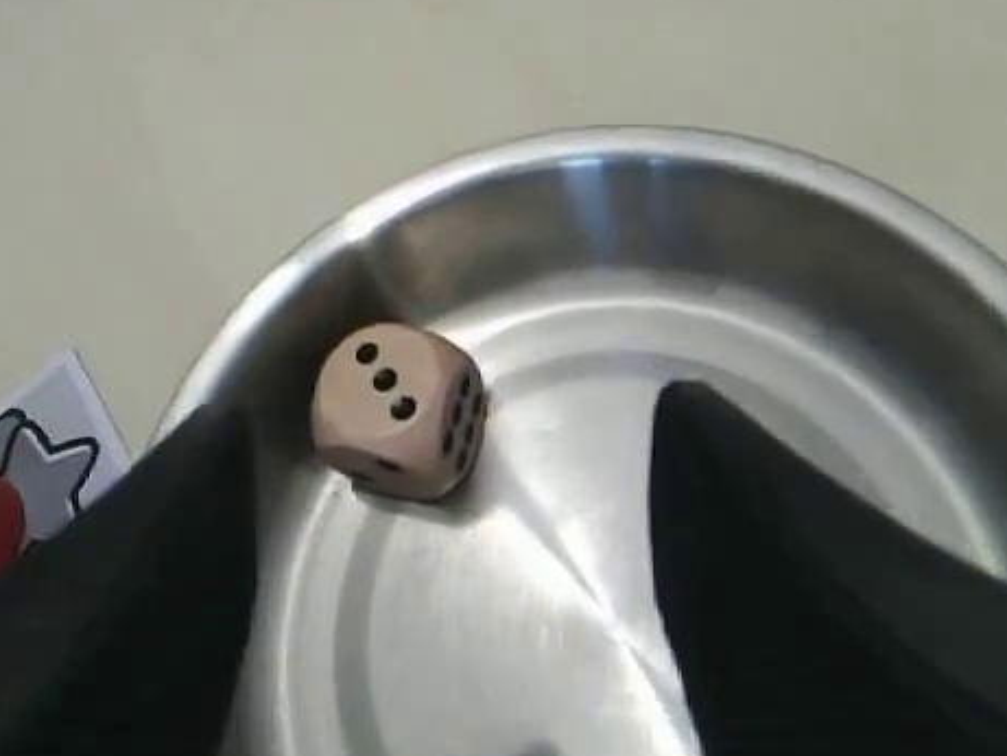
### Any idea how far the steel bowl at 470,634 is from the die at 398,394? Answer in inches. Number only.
2.0

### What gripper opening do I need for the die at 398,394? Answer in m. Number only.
0.040

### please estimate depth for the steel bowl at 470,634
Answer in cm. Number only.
22.4

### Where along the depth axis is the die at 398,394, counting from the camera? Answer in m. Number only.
0.223

